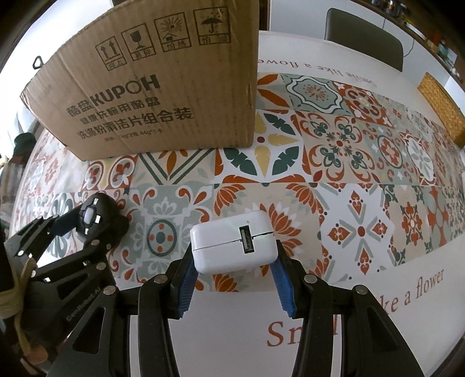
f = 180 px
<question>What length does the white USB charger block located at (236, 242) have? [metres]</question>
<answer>Around 0.041m long.</answer>
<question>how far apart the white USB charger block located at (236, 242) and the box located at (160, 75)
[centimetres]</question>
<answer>It comes to 11.2cm.</answer>
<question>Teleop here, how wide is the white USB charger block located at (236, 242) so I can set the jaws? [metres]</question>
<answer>Maybe 0.026m.</answer>
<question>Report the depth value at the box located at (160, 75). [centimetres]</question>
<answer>Estimated at 8.7cm.</answer>
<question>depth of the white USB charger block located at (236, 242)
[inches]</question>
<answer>3.3in.</answer>
